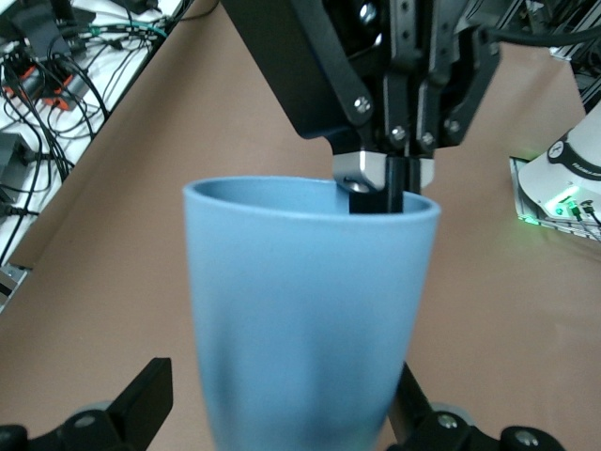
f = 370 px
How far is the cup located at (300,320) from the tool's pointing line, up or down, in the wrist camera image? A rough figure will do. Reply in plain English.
You need 41 mm up.
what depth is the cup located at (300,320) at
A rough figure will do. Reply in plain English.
Somewhere near 106 mm.
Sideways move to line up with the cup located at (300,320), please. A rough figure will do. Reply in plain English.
10 mm right, approximately.
